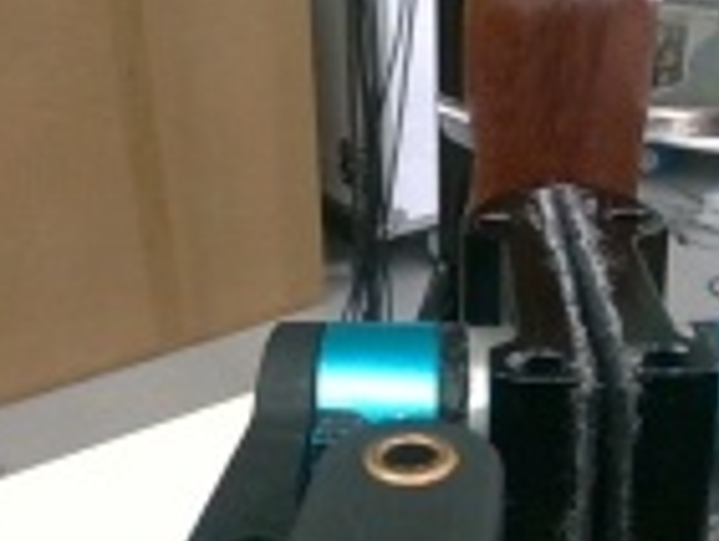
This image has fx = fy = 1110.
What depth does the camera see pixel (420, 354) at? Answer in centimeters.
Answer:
9.1
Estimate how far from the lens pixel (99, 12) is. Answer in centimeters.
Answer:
196.0
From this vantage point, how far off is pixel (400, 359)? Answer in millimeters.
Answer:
91
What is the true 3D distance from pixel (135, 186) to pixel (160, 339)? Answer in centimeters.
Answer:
32.6
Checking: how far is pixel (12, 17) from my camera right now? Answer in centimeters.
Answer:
188.6
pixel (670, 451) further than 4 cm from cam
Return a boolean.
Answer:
true
